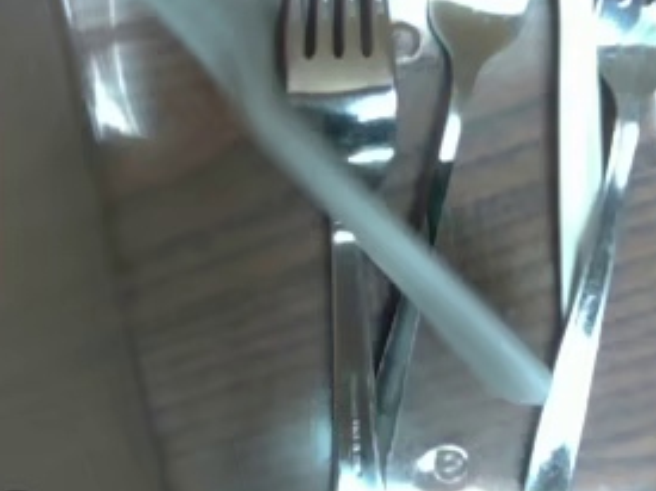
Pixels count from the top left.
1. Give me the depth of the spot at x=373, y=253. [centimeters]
~20.8 cm
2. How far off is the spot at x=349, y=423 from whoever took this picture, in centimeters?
~22.1 cm
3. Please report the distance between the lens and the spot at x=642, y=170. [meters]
~0.201 m
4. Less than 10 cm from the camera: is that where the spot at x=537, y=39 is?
no
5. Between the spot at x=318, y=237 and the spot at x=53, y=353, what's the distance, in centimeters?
~7.9 cm
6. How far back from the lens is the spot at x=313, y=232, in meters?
~0.207 m
